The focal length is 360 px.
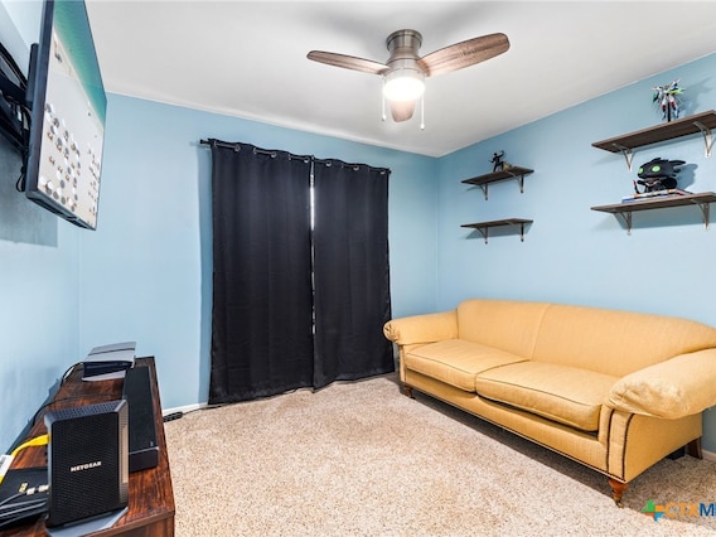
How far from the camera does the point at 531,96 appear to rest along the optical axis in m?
2.76

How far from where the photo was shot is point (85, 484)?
2.38 feet

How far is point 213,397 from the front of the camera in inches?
112

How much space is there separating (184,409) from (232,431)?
600 millimetres

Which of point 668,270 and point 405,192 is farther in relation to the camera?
point 405,192

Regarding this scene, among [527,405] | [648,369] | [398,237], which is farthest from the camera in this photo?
[398,237]

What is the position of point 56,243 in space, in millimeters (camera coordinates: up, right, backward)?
(122, -1500, -1728)

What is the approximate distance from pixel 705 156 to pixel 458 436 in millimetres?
2318

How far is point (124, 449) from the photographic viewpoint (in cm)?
77

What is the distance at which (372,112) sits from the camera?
3.00 meters

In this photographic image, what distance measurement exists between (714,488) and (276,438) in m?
2.42

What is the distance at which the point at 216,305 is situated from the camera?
2.85 m

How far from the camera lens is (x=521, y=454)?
7.30 feet

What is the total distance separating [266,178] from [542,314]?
2.53 metres

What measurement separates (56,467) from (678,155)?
3319mm

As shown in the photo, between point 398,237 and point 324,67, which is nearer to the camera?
point 324,67

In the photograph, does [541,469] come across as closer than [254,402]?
Yes

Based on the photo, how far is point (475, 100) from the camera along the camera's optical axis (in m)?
2.81

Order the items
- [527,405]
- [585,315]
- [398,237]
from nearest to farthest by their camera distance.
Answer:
[527,405] < [585,315] < [398,237]

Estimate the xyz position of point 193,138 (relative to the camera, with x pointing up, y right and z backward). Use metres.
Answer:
(1.05, -1.32, -2.83)

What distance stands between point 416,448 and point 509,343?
1225mm

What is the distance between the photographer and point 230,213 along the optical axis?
9.52ft

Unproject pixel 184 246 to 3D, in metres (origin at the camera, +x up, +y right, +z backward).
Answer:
(0.18, -1.39, -2.81)
